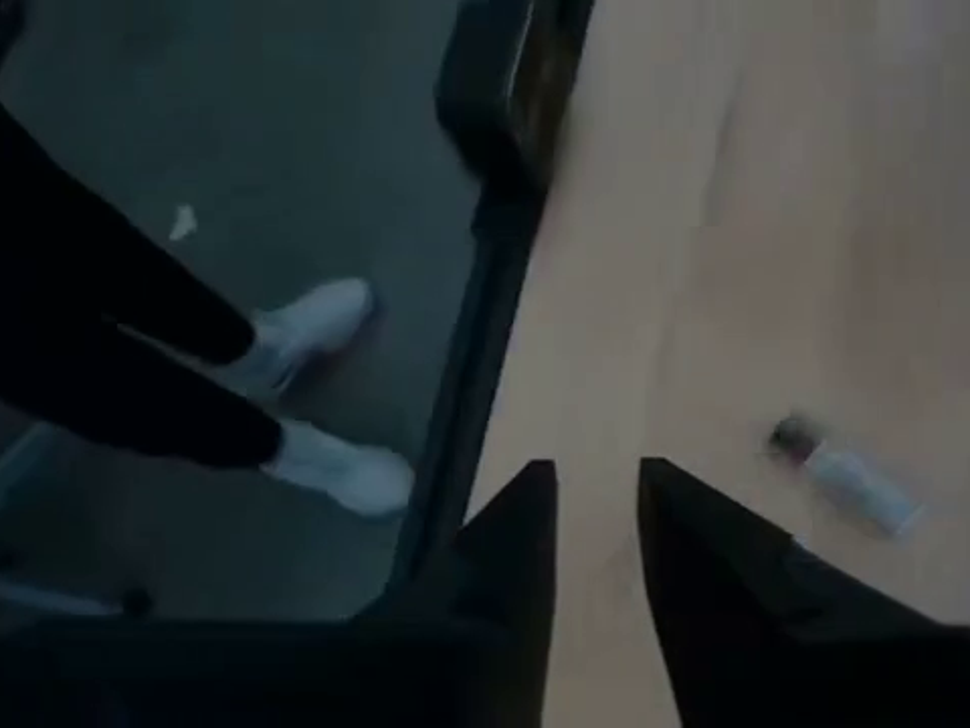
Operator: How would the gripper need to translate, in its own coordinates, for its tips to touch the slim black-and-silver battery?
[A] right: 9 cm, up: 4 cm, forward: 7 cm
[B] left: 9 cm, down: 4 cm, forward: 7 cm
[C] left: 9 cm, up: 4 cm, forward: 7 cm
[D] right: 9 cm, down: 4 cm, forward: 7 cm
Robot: D
